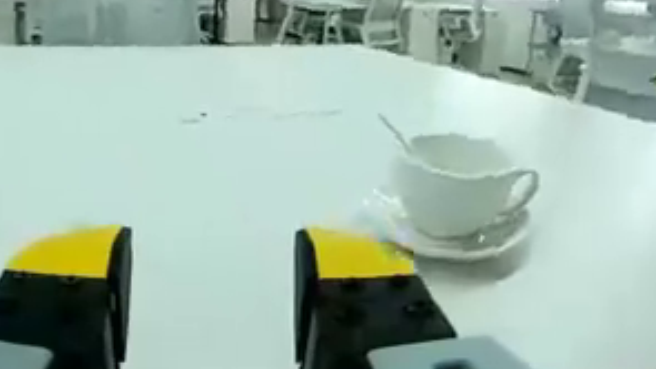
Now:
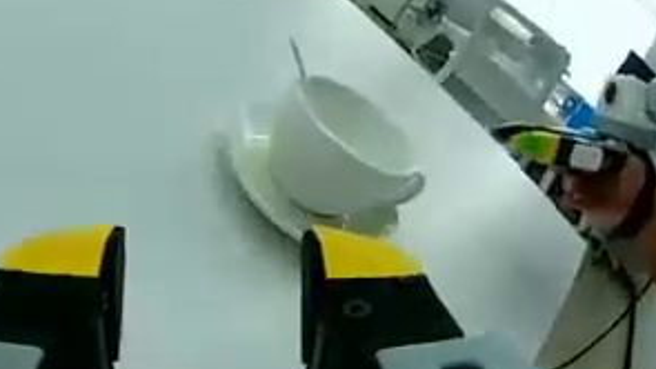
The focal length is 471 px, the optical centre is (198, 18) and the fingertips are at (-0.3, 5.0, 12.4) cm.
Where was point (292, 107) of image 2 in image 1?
[401, 160]
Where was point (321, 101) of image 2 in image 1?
[424, 150]
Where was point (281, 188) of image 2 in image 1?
[418, 229]
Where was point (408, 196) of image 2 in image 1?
[526, 196]
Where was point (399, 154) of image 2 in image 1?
[496, 159]
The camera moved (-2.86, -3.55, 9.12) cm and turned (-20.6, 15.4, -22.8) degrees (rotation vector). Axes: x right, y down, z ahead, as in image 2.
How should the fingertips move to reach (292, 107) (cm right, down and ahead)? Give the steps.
Same point in image 1: (401, 160)
Lens distortion: too large to triangulate
Estimated depth: about 28.3 cm
Right of the camera: about 5.8 cm
Down from the camera: about 5.5 cm
From the fingertips = (right, down, depth) - fingertips = (5.8, 5.5, 28.3) - (-0.3, 5.0, 12.4) = (6.1, 0.5, 15.9) cm
Between the fingers? no
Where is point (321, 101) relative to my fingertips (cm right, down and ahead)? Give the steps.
Same point in image 1: (424, 150)
Lens distortion: too large to triangulate
Estimated depth: about 31.9 cm
Right of the camera: about 8.6 cm
Down from the camera: about 5.8 cm
From the fingertips = (right, down, depth) - fingertips = (8.6, 5.8, 31.9) - (-0.3, 5.0, 12.4) = (8.9, 0.8, 19.5) cm
Between the fingers? no
